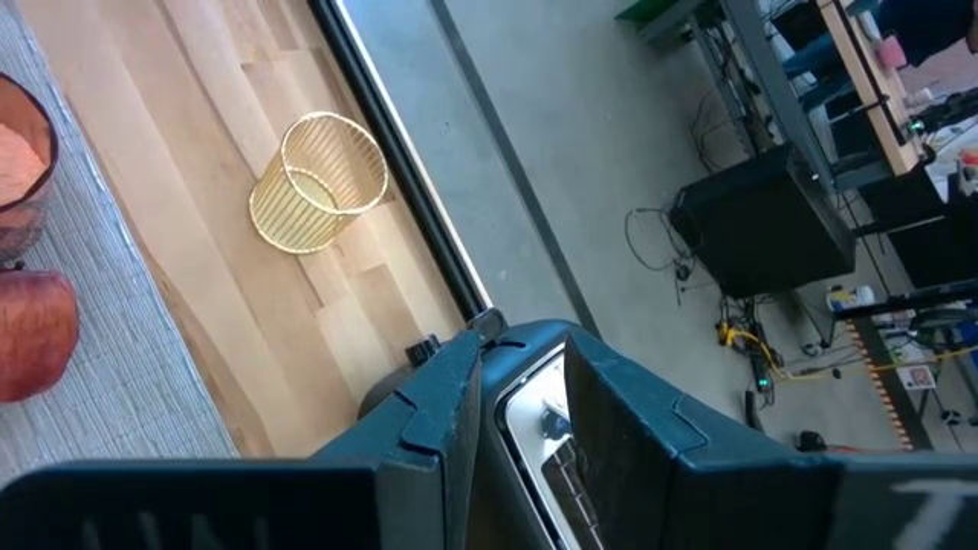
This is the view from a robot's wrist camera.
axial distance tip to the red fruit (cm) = 15.4
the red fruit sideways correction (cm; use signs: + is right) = -26.0
